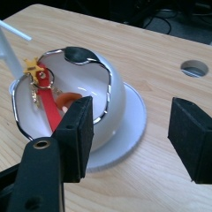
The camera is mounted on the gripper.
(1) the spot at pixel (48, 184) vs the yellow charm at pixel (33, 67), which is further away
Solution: yellow charm at pixel (33, 67)
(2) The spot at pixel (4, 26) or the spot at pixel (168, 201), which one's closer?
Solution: spot at pixel (168, 201)
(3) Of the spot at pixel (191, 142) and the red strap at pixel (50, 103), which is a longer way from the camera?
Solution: red strap at pixel (50, 103)
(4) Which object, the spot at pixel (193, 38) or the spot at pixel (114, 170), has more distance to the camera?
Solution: spot at pixel (193, 38)
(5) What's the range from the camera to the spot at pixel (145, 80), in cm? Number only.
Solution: 34.2
